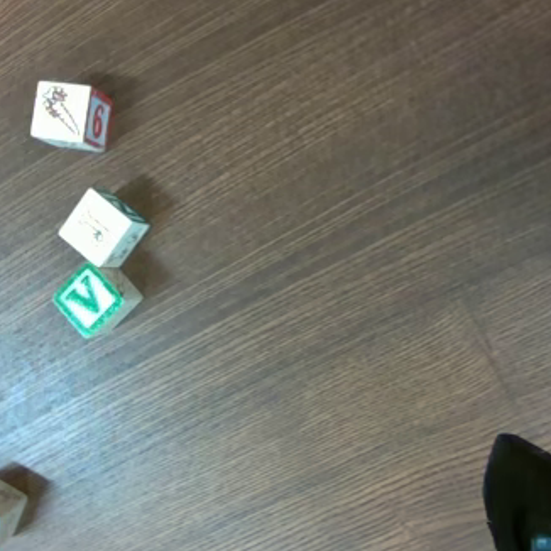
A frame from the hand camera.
Q1. A horizontal line sweeps down the photo from the top edge. Which of the green-lettered cube at pixel (97, 296) or the white cube at pixel (70, 115) does it touch first?
(A) the green-lettered cube (B) the white cube
A1. (B)

Q2. Seen through the back of a slide of this image, which side holds the green-lettered cube at pixel (97, 296), left or right?
(A) left (B) right
A2. (B)

